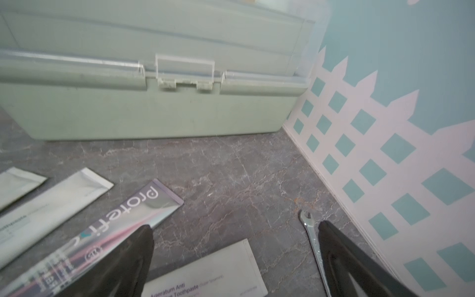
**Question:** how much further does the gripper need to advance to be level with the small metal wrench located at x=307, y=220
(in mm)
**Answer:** 105

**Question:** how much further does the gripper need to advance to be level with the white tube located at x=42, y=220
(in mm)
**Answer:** 48

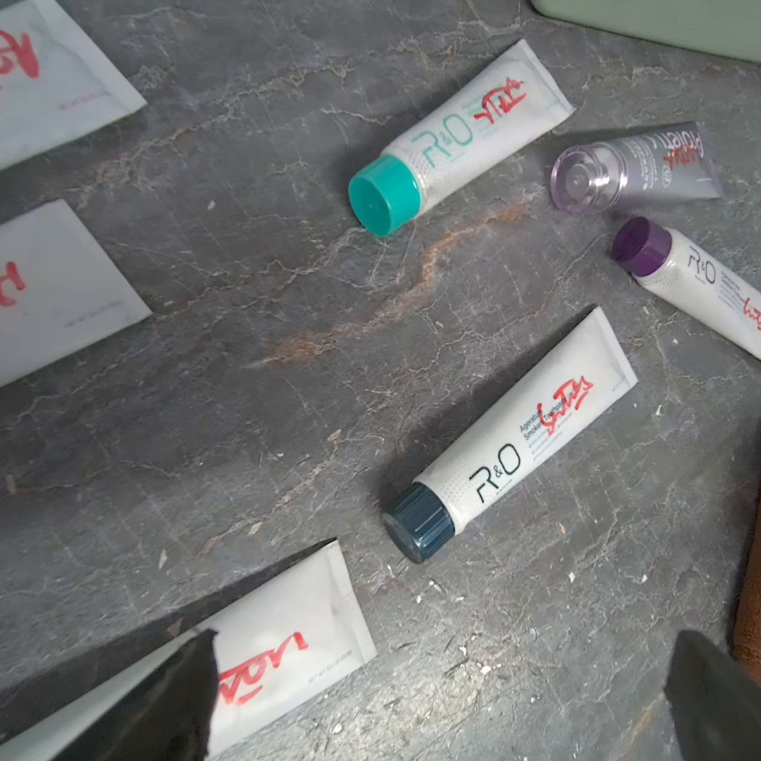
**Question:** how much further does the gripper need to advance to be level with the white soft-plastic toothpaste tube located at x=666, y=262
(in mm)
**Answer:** 212

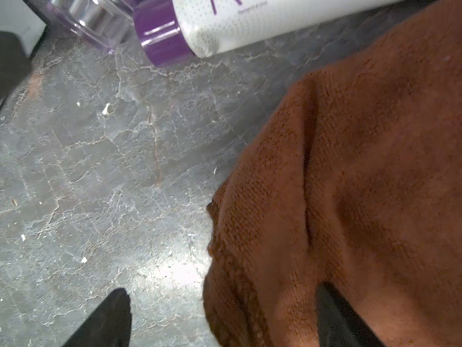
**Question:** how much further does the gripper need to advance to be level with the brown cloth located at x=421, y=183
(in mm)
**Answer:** 22

